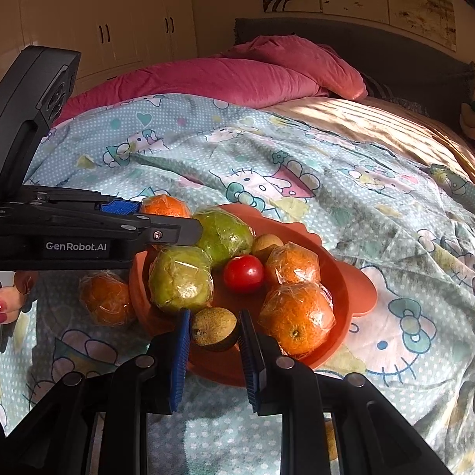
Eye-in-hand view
With the gripper opened to 0.011 meters, will the red tomato near (242, 273) fit between the fingers? Yes or no?

No

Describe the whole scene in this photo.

A plate of mixed fruit, some of it wrapped in clear plastic, rests on a bed with a light blue cartoon-patterned cover. Black gripper jaws reach in from the bottom, and another black device labelled GenRobot.AI extends from the left. Pink bedding and cabinets are visible in the background.

I'd like to know the width of the brown kiwi near (212, 328). [meters] Digits only.

0.020

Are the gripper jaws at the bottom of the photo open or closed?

The jaws at the bottom are open.

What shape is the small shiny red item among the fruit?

It is round.

